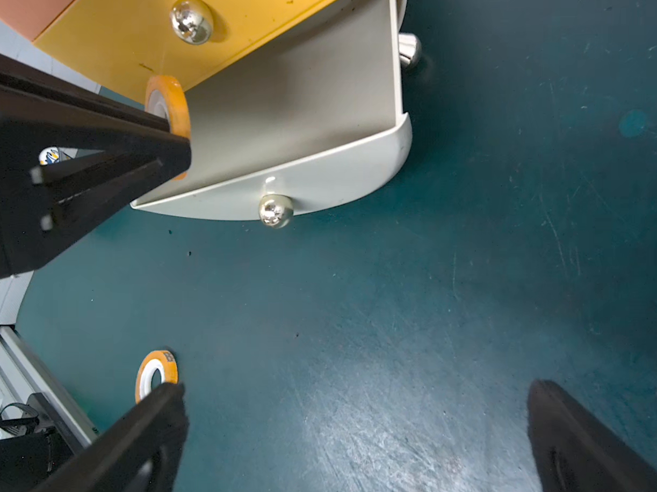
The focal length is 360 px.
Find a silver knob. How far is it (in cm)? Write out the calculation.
Position in the image: (192, 14)
Edge pixels: (171, 21), (213, 21)
Apparent span = 213 - 171 = 42 px
Physical span ~ 2.2 cm
Depth = focal length * physical span / apparent span = 360 * 2.2 / 42 = 18.9 cm
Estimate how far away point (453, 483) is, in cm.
19.7
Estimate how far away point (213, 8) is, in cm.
20.6
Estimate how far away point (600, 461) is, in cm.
6.9
